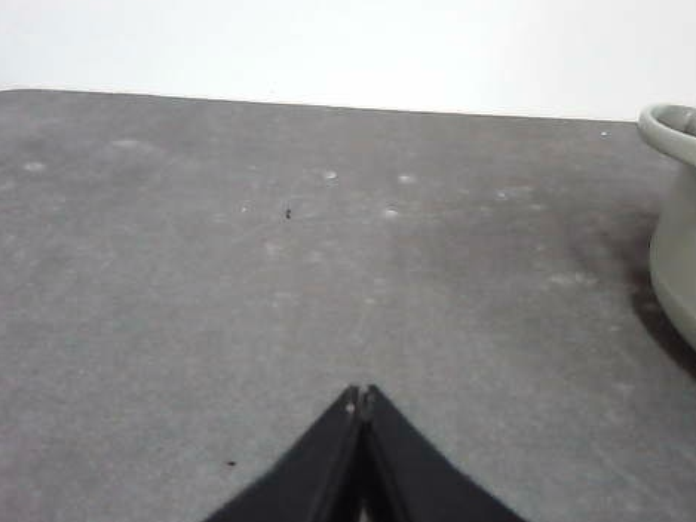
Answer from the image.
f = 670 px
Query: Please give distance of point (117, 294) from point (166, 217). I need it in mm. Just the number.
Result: 102
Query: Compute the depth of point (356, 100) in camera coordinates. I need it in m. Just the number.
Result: 0.746
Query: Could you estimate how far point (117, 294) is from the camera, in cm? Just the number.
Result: 39.4
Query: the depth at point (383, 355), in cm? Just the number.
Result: 35.6
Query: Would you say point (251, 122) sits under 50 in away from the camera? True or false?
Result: True.
